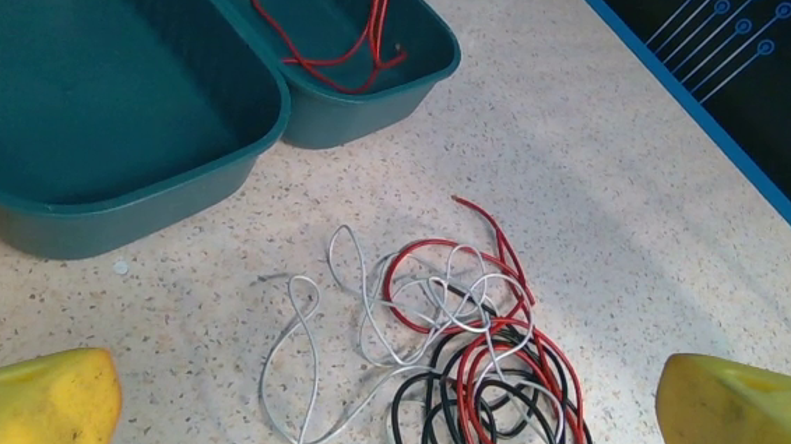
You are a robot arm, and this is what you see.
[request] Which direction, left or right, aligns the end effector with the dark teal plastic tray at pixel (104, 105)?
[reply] left
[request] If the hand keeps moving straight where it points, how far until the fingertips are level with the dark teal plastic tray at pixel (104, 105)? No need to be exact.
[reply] 24 centimetres
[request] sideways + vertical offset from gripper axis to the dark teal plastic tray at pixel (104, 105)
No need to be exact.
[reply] left: 17 centimetres, down: 3 centimetres
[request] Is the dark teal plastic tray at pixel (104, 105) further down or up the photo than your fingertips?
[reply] up
